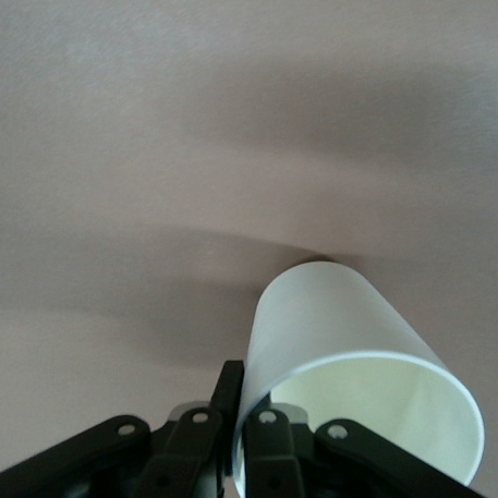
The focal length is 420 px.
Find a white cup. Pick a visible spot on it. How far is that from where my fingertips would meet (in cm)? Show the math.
Where the fingertips would meet: pixel (245, 400), depth ≈ 16.4 cm
White cup: pixel (335, 353), depth ≈ 11.1 cm
Forward = object depth − fingertip depth = 11.1 − 16.4 = -5.3 cm
Right of the fingertips ≈ 2.7 cm
Down from the fingertips ≈ -3.3 cm
Distance = √(forward² + right² + down²) = √((-5.3)² + 2.7² + (-3.3)²) = 6.8 cm
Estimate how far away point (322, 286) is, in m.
0.160
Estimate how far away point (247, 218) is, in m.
0.192
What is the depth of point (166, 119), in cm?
17.6
